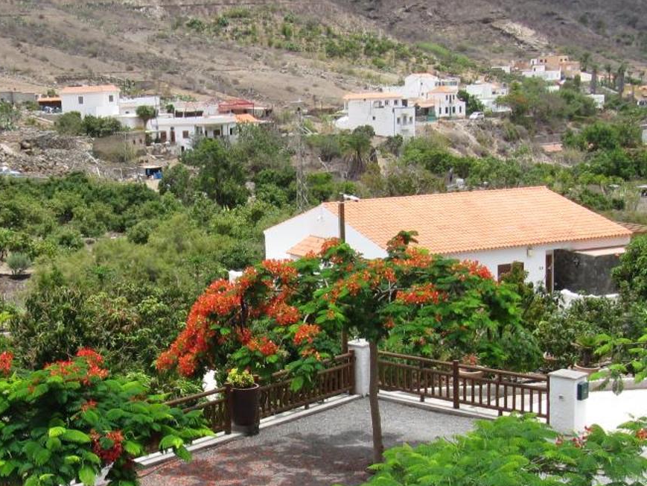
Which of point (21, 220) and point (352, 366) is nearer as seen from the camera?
point (352, 366)

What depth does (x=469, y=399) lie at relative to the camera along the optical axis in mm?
17361

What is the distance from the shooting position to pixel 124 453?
9.75 meters

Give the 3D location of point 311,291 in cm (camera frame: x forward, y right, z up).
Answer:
(1451, -17, -65)

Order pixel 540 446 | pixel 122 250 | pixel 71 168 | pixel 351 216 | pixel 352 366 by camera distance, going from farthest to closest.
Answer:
1. pixel 71 168
2. pixel 122 250
3. pixel 351 216
4. pixel 352 366
5. pixel 540 446

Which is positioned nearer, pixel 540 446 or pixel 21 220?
pixel 540 446

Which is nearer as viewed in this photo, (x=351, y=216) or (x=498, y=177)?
(x=351, y=216)

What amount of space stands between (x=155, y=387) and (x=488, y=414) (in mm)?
5629

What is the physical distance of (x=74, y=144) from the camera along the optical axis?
77233 mm

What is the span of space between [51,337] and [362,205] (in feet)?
60.9

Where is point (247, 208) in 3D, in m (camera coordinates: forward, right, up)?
(61.64, -4.37, 1.96)

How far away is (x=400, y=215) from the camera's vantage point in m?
37.4

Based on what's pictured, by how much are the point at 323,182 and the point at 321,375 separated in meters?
55.9

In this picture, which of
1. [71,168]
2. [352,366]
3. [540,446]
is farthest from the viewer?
[71,168]

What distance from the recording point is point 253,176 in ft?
243

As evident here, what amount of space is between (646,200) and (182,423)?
53.5 m

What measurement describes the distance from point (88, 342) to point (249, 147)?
181 feet

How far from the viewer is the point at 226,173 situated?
231 ft

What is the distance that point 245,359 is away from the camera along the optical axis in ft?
43.8

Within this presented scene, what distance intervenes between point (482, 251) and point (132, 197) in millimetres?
33966

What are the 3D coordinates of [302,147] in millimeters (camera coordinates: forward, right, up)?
(79699, -1601, 6965)

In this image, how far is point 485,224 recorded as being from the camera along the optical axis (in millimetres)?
37966

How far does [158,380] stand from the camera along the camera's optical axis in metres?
18.9
